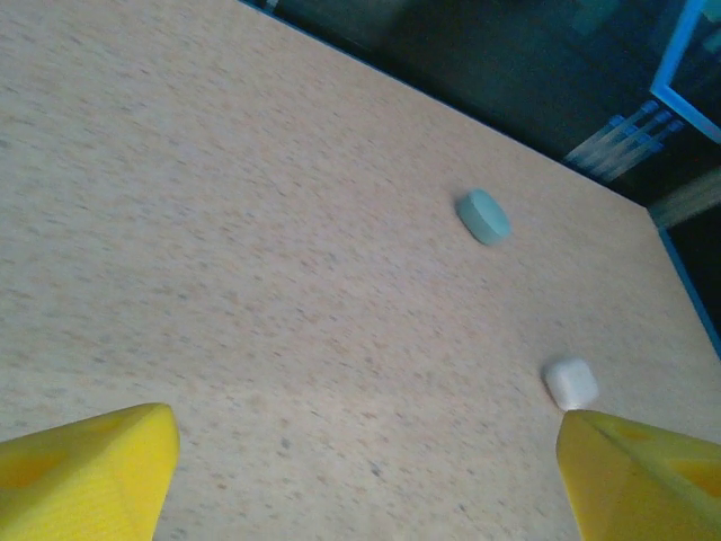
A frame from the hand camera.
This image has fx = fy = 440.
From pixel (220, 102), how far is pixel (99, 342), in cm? 21.2
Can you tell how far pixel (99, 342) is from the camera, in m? 0.227
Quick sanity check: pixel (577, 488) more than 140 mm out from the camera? No
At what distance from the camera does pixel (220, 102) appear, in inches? 13.7
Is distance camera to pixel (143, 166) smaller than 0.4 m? Yes
